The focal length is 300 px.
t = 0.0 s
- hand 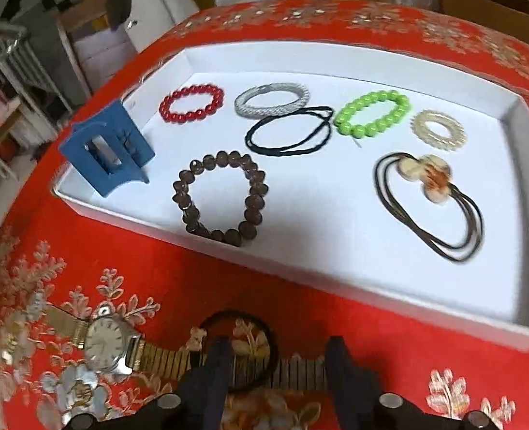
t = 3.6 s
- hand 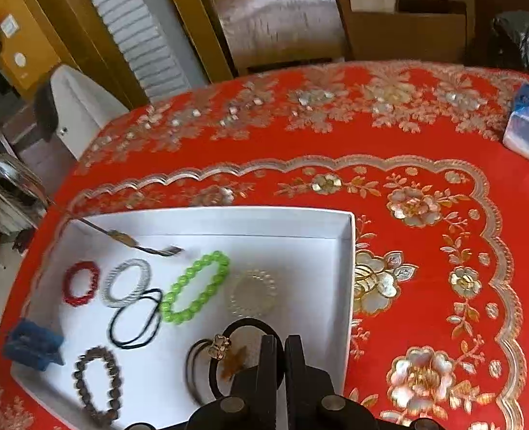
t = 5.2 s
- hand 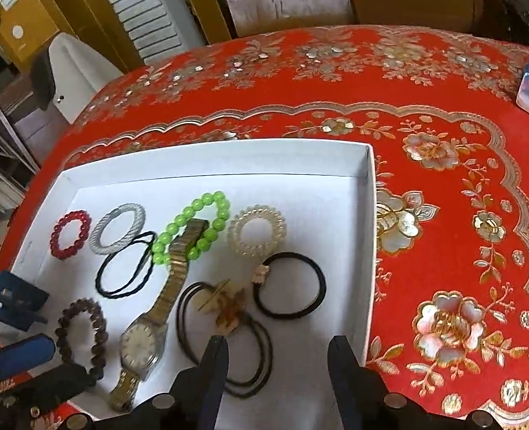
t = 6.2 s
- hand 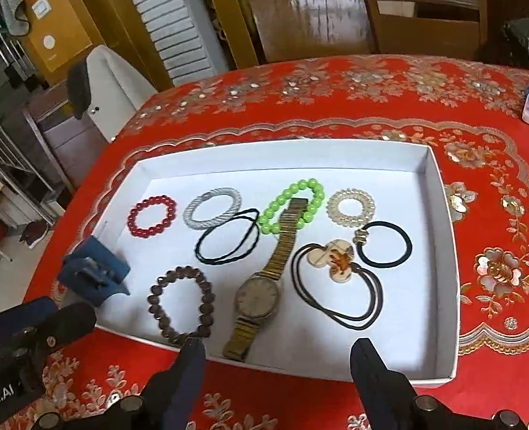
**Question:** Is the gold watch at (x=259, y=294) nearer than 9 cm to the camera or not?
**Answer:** no

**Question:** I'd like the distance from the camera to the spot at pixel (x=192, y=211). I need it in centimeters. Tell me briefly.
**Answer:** Somewhere near 30.4 cm.

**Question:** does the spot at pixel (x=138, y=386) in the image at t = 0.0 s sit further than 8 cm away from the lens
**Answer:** yes

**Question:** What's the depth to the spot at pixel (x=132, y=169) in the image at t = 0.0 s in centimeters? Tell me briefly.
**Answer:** Close to 20.6 cm.

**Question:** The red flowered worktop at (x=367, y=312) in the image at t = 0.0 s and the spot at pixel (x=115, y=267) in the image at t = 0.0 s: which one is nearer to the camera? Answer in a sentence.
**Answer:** That would be the red flowered worktop at (x=367, y=312) in the image at t = 0.0 s.

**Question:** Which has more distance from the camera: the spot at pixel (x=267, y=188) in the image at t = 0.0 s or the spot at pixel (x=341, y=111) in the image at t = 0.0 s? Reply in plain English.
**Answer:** The spot at pixel (x=341, y=111) in the image at t = 0.0 s.

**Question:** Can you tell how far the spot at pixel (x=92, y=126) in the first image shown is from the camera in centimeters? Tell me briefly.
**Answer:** That's 17.2 cm.

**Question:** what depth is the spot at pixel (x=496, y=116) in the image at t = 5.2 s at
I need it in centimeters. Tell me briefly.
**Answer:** Looks like 23.1 cm.

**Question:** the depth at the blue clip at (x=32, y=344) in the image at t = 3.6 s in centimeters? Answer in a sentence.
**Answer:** The camera is 21.3 cm from the blue clip at (x=32, y=344) in the image at t = 3.6 s.

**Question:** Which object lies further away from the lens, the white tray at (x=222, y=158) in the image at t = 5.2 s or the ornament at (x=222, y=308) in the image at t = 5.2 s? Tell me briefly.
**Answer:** The white tray is more distant.

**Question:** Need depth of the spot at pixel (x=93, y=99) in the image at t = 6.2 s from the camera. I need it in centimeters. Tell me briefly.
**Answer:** I'd say 78.4 cm.

